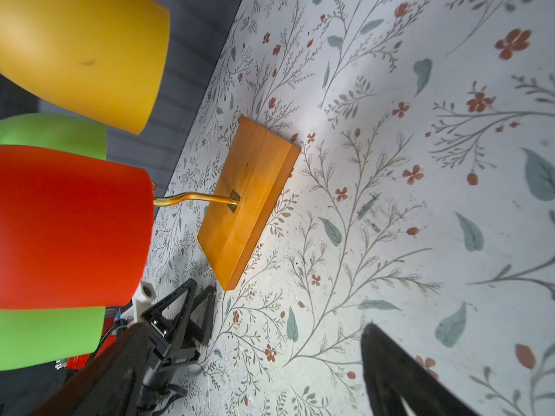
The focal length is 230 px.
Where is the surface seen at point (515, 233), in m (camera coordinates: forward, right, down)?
(0.158, 0.143, 0.014)

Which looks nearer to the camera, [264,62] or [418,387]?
[418,387]

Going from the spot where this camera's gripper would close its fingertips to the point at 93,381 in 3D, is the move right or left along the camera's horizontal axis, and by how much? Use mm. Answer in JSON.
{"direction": "left", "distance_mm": 41}

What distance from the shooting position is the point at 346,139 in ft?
0.797

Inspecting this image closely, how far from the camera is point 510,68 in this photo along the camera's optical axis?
0.545 ft

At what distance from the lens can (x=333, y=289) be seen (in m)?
0.237

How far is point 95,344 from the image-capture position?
17.5 centimetres

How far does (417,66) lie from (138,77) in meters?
0.215

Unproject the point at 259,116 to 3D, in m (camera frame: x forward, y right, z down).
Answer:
(0.349, -0.029, -0.130)

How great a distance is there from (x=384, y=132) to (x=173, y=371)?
37.2cm

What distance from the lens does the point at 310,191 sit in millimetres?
268

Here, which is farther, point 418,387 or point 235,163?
point 235,163

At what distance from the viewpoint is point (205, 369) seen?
379 millimetres

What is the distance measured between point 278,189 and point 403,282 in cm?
15.7

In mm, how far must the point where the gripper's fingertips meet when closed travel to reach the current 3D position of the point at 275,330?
208

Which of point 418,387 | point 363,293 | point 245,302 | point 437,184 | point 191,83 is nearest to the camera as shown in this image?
point 418,387

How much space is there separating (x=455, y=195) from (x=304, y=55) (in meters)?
0.228

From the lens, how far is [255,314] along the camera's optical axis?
1.014ft

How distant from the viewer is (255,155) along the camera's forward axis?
1.019 feet

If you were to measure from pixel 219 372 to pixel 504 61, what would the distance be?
0.439 meters

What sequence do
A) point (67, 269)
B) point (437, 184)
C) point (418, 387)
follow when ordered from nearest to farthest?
point (418, 387) → point (67, 269) → point (437, 184)

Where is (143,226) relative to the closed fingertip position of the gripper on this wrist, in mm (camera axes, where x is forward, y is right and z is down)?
(23, -61, -39)

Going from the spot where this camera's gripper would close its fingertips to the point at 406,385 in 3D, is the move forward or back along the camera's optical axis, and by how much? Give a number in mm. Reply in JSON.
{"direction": "back", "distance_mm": 23}

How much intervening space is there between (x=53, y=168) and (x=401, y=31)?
0.909 feet

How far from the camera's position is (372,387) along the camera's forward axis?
9.2 centimetres

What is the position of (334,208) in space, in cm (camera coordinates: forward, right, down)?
(24.4, 5.6, 0.0)

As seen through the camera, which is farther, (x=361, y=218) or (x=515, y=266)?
(x=361, y=218)
